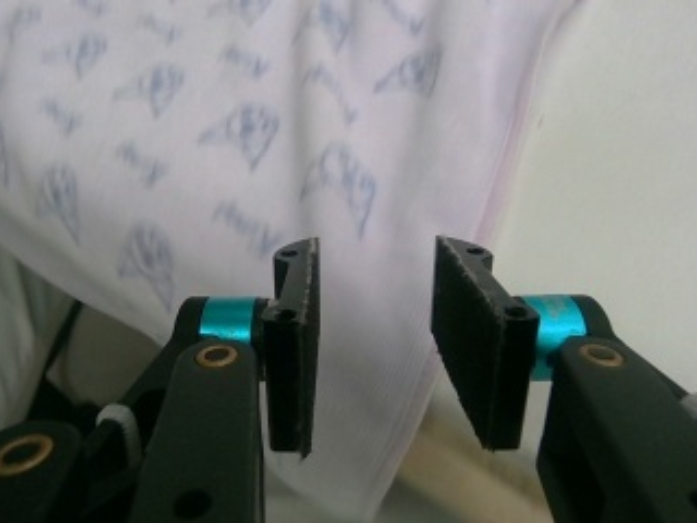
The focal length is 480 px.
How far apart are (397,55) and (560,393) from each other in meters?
0.157

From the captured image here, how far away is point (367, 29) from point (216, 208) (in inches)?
3.88

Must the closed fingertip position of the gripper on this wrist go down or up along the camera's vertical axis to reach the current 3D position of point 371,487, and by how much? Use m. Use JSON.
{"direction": "down", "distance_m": 0.061}

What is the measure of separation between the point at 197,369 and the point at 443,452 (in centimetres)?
9.6

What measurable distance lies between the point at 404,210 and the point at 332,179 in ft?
0.089

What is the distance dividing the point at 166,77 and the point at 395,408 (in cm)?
16.1

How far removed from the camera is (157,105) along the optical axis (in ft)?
0.616

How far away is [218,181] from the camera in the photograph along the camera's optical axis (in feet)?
0.557

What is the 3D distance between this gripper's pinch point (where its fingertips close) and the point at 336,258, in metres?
0.042

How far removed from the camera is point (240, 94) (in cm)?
18.7

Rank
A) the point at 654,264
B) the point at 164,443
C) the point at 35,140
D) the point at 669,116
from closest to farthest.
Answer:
the point at 164,443 < the point at 654,264 < the point at 669,116 < the point at 35,140

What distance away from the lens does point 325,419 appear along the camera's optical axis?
14.1 centimetres

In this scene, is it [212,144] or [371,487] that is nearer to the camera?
[371,487]

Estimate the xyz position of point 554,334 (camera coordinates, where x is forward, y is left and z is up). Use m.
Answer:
(0.076, -0.032, -0.012)

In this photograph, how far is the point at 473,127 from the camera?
0.538ft

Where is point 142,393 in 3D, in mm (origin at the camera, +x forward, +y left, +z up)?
(66, 29, -19)

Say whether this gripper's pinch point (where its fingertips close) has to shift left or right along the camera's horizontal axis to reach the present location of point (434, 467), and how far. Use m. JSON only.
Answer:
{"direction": "right", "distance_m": 0.021}

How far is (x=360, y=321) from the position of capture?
0.471ft

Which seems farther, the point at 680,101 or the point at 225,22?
the point at 225,22

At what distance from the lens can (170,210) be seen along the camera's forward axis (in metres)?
0.169

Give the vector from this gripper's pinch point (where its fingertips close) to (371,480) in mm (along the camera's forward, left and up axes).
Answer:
(29, -3, -59)

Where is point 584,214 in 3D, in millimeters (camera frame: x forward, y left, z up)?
(142, -70, 14)

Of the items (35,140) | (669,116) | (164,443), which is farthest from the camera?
(35,140)

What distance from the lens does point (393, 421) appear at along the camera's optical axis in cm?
14.1

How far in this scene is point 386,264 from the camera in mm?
150

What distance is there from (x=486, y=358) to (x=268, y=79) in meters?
0.153

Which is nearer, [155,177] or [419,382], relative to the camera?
[419,382]
